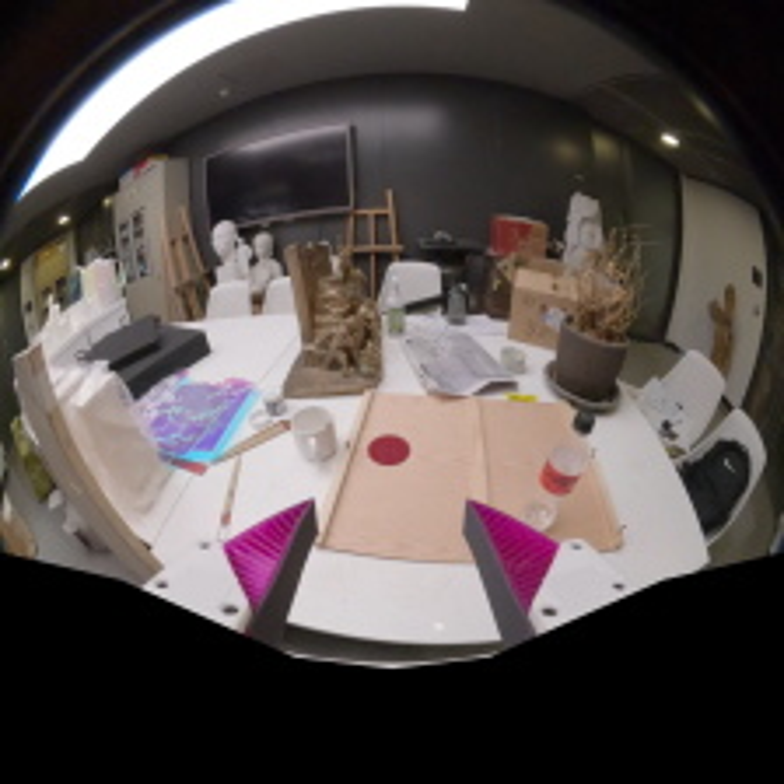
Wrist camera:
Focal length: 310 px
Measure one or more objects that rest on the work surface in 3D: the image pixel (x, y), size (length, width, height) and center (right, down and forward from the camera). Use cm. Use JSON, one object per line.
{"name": "white mug", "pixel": [309, 428], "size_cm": [9.2, 8.3, 8.5], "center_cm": [-16.5, 9.2, 62.3]}

